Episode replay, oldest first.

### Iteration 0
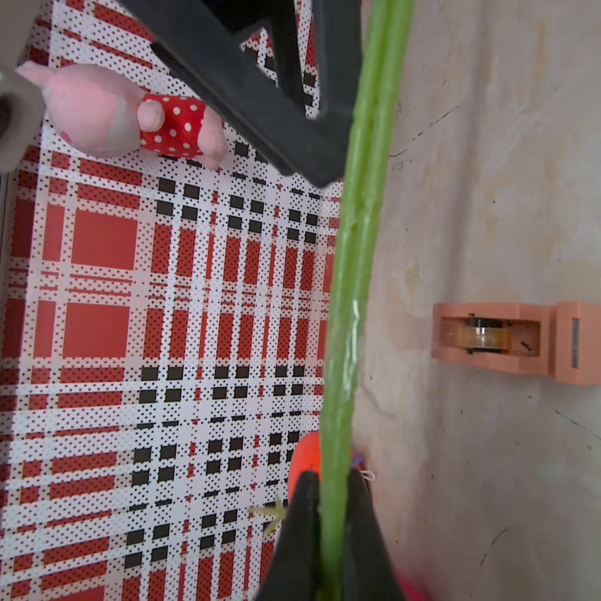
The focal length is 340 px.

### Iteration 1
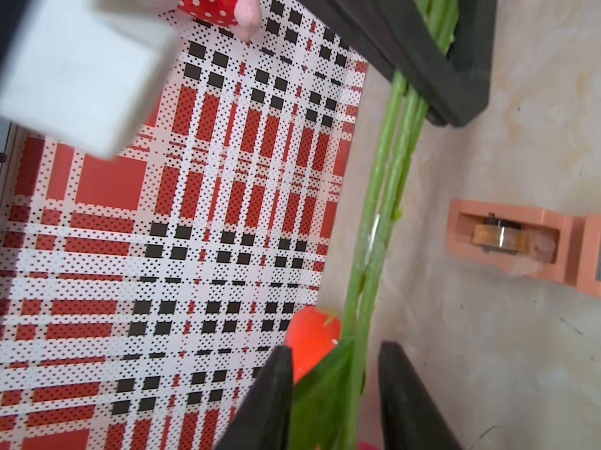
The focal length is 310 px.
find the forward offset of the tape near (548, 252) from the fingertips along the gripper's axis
11 centimetres.
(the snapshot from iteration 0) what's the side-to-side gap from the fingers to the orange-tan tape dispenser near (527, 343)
14 centimetres right.
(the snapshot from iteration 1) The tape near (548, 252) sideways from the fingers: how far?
15 centimetres right.
